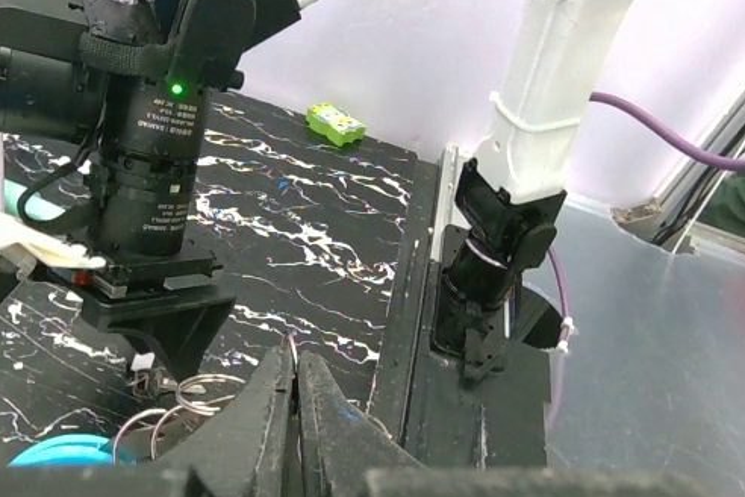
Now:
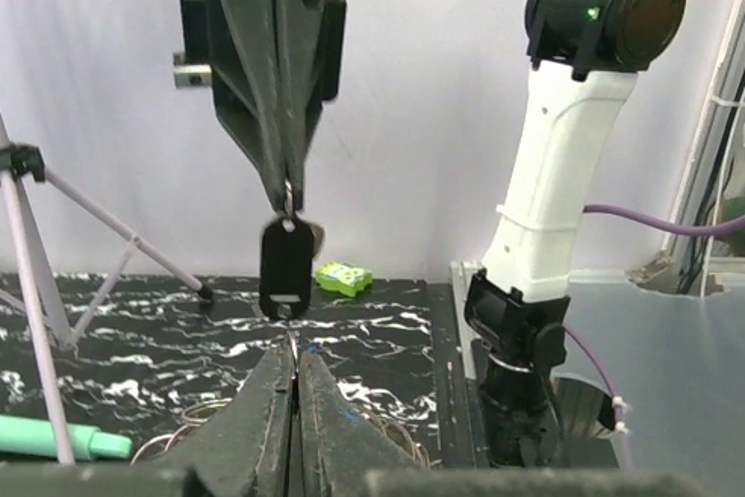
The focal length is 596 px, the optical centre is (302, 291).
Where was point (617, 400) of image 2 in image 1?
[567, 321]
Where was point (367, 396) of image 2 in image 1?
[328, 246]
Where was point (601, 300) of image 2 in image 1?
[582, 227]
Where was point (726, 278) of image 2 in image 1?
[700, 243]
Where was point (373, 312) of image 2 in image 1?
[355, 168]
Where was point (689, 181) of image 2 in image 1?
[713, 133]
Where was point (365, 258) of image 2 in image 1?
[363, 111]
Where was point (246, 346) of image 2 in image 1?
[216, 160]
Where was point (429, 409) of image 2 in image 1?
[386, 276]
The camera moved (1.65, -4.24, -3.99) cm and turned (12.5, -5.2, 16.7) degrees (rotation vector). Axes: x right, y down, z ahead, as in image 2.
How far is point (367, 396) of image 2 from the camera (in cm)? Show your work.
In image 1: (328, 246)
Lens distortion: small
Without the rotation = (328, 246) rotated by (-12.5, 5.2, -16.7) degrees = (387, 361)
Shift in y = 361 - 396 = -35 px
Pixels from centre = 361 - 291 = 70 px
Depth = (focal length * move down - pixels from centre * move ahead) / shift = (596 * (-4.24) - 70 * (-3.99)) / (-35) = (-2527.04 - (-279.3)) / (-35) = -2247.74 / (-35) = 64.2 cm
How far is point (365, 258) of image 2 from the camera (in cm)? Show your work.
In image 1: (363, 111)
Lens distortion: small
Without the rotation = (363, 111) rotated by (-12.5, 5.2, -16.7) degrees = (380, 226)
Shift in y = 226 - 258 = -32 px
Pixels from centre = 226 - 291 = -65 px
Depth = (focal length * move down - pixels from centre * move ahead) / shift = (596 * (-4.24) - (-65) * (-3.99)) / (-32) = (-2527.04 - 259.35) / (-32) = -2786.39 / (-32) = 87.1 cm
